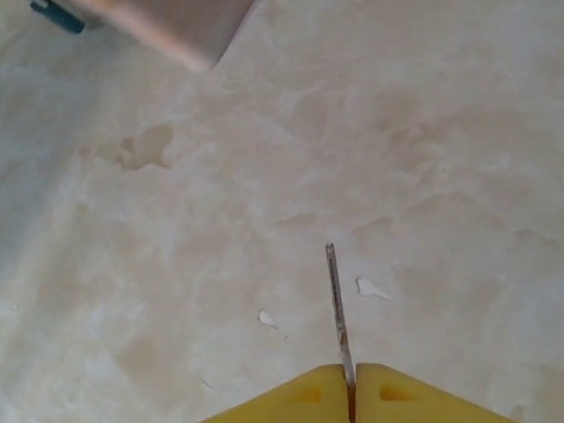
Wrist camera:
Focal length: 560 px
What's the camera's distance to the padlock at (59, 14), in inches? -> 14.6 in
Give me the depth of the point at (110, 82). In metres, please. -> 0.358 m
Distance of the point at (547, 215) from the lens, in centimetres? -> 20.1 cm
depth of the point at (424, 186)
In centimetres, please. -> 23.1 cm
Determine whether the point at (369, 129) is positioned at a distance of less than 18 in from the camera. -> yes
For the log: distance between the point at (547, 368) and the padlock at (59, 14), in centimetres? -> 35.3 cm
